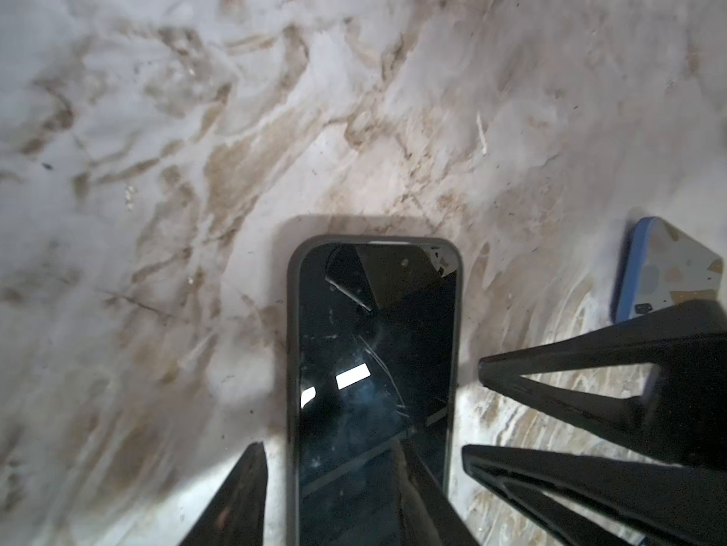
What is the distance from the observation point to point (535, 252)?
178 millimetres

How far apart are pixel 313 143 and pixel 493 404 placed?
15.1 centimetres

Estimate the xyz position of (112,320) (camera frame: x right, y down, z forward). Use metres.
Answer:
(-0.074, 0.013, 0.082)

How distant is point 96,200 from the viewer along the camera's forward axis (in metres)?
0.079

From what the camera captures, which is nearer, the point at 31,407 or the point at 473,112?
the point at 31,407

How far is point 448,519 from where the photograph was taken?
64 millimetres

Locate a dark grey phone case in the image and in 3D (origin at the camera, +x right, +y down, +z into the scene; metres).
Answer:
(291, 331), at (-0.025, 0.019, 0.101)

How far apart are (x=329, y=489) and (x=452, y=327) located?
0.257 ft

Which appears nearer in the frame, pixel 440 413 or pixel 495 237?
pixel 440 413

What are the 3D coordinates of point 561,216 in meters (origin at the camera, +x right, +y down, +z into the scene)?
(0.109, -0.029, 0.187)

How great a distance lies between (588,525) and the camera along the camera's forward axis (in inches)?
4.32

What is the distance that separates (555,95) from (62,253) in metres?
0.222

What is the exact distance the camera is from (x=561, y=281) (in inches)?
7.54

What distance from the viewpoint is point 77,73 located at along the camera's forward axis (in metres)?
0.076

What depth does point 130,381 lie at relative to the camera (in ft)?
0.280

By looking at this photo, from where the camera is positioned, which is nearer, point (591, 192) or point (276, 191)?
point (276, 191)

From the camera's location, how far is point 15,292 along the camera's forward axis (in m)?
0.071

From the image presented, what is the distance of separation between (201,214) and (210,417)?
6.3cm
